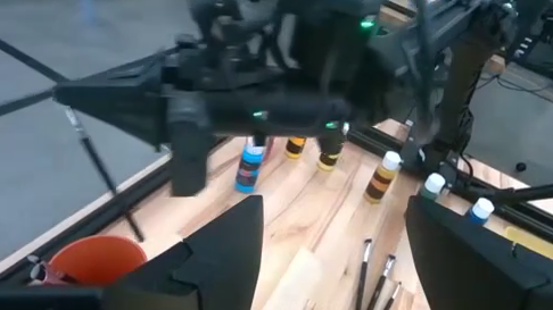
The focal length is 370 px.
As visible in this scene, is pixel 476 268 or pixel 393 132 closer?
pixel 476 268

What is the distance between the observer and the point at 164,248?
0.50 meters

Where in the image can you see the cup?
[87,265]

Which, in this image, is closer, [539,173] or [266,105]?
[266,105]

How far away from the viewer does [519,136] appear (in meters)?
2.83

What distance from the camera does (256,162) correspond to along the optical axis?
57.4 centimetres

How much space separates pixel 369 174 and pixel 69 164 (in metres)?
1.47

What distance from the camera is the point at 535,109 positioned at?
3.42 meters

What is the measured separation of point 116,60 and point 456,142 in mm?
2303

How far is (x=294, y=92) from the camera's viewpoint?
274 millimetres

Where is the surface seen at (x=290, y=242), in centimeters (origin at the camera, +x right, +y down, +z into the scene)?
(2.2, 12.9, 54.9)

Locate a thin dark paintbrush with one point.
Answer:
(75, 116)

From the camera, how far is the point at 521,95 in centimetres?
365.8

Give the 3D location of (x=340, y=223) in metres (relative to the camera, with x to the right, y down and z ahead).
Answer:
(0.107, 0.112, 0.604)

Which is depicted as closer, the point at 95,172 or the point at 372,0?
the point at 372,0

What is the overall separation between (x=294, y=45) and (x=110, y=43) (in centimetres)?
268.2

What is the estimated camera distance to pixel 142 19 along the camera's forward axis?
302.6 cm

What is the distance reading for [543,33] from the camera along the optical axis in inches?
76.89

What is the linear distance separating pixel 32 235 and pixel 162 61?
4.691 ft
